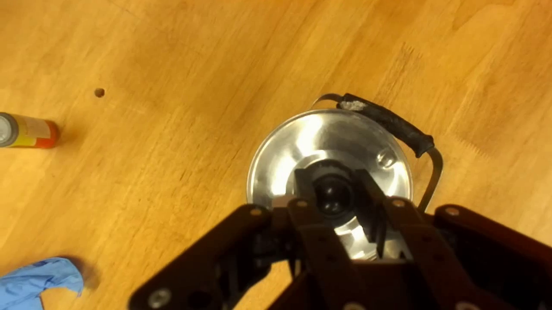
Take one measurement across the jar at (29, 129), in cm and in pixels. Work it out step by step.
True span ~ 2.6 cm
Edge pixels: (29, 117), (29, 148)
Span in pixels = 148 - 117 = 31 px
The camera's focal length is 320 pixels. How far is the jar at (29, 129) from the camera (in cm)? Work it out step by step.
Depth = focal length * true span / span in pixels = 320 * 2.6 / 31 = 26.8 cm
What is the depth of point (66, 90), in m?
0.30
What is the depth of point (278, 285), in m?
0.30
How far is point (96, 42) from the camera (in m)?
0.30
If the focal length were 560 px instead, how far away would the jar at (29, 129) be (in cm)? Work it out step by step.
Depth = focal length * true span / span in pixels = 560 * 2.6 / 31 = 47.0 cm
